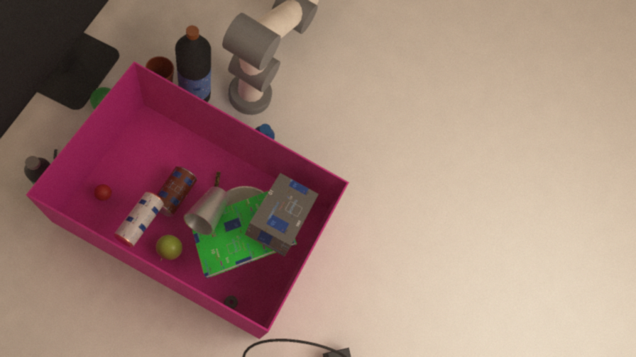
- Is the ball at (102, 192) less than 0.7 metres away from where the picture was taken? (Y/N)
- N.
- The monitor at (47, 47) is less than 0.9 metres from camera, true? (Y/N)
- N.
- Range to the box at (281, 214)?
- 1.28 metres.
